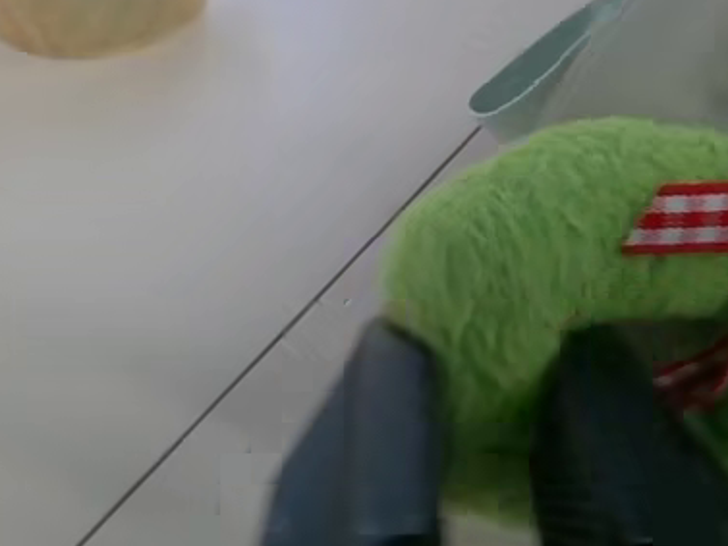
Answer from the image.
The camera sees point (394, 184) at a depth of 30.4cm.
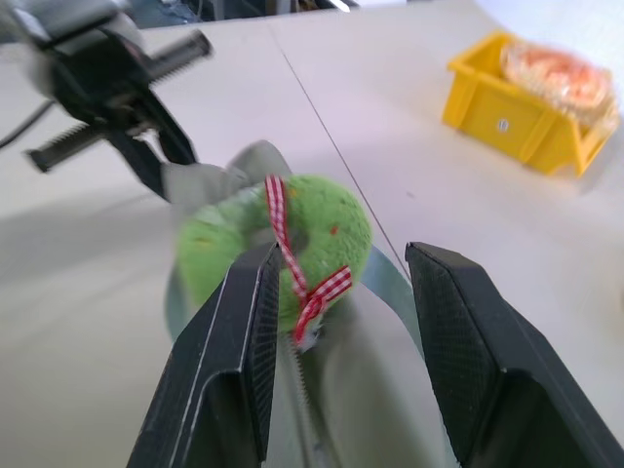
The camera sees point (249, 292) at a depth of 7.1cm.
